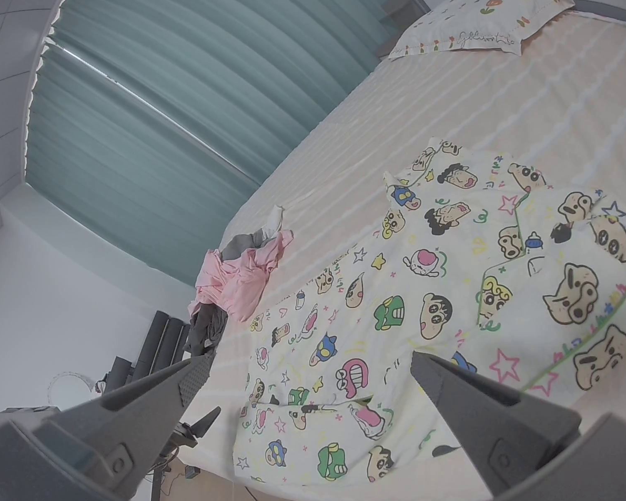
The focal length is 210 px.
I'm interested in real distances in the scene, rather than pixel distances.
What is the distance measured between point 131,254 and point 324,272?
105.35 inches

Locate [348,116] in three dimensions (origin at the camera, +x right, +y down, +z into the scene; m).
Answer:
(0.153, -0.559, 0.814)

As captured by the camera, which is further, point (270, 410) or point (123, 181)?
point (123, 181)

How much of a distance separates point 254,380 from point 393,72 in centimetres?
113.6

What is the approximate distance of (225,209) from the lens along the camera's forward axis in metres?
1.802

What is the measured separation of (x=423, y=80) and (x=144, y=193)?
216.3 cm

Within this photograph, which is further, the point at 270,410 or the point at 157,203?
the point at 157,203

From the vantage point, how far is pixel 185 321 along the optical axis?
221.1 centimetres

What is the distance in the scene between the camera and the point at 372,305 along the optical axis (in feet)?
0.936

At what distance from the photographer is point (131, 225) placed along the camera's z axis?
1.788 metres

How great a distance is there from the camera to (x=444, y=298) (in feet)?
0.708

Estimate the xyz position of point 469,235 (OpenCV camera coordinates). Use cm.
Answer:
(19.1, -1.9, 23.0)

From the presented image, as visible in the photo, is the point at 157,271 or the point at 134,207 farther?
the point at 157,271

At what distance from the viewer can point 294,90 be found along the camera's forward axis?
1250mm

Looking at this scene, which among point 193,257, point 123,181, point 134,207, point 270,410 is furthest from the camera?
point 193,257

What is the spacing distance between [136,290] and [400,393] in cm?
270.0

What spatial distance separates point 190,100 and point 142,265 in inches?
74.29

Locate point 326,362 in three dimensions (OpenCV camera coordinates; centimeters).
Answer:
(2.0, 16.0, 28.6)

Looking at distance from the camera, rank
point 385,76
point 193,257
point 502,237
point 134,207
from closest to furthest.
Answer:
point 502,237
point 385,76
point 134,207
point 193,257

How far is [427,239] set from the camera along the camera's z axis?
27.1 cm

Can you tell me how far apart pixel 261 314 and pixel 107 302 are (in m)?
2.352

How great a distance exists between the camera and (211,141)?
1.419m

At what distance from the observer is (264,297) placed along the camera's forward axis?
1.771 feet
